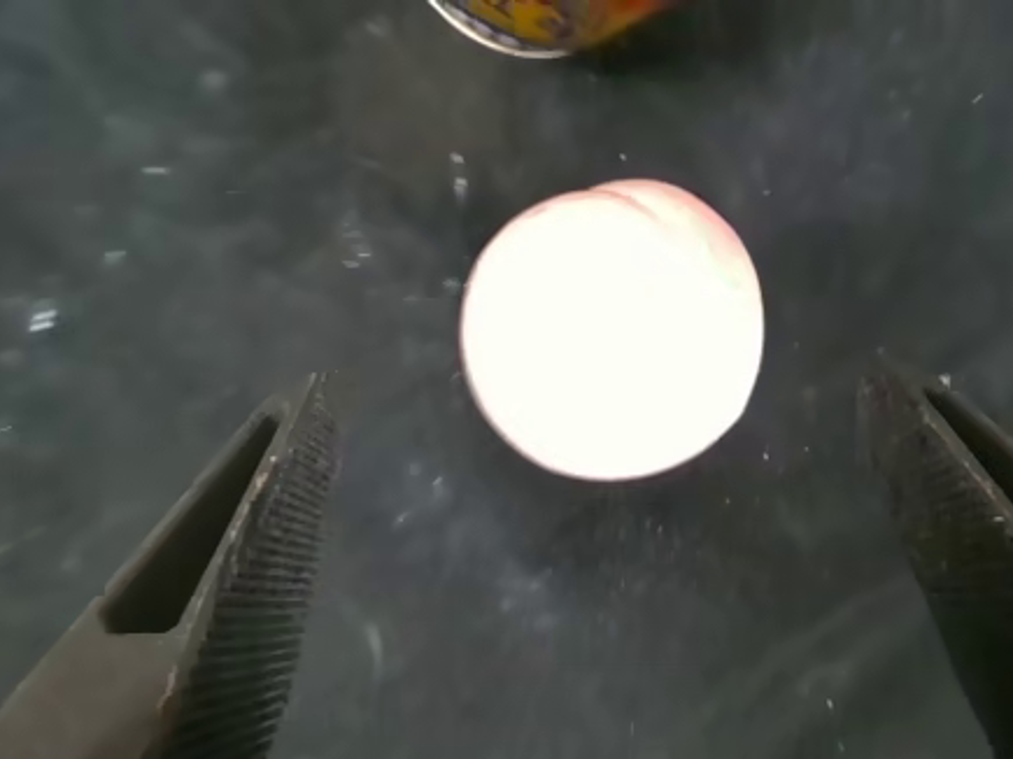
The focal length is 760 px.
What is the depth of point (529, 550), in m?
0.210
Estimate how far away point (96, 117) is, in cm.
16.1
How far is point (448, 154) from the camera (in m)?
0.178
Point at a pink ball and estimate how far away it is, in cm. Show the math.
Location: (613, 331)
Opposite edges: (463, 370), (759, 296)
Apparent size = √((759 - 463)² + (370 - 296)²) = 305 px
True size ≈ 6.6 cm
Depth = focal length · true size / apparent size = 760 · 6.6 / 305 = 16.4 cm
